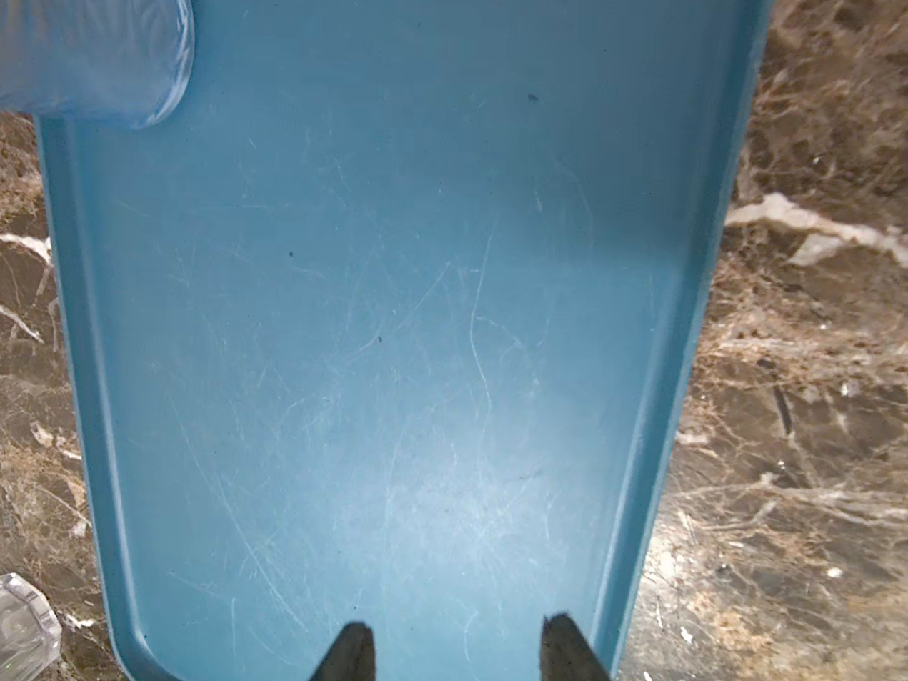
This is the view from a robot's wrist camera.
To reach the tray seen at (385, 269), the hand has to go left.
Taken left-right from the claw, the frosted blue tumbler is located 125 mm to the left.
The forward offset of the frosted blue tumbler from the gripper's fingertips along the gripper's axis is 117 mm.
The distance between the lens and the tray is 182 mm.
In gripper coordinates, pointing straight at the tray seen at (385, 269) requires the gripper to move up.
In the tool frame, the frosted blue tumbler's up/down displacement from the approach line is 109 mm up.
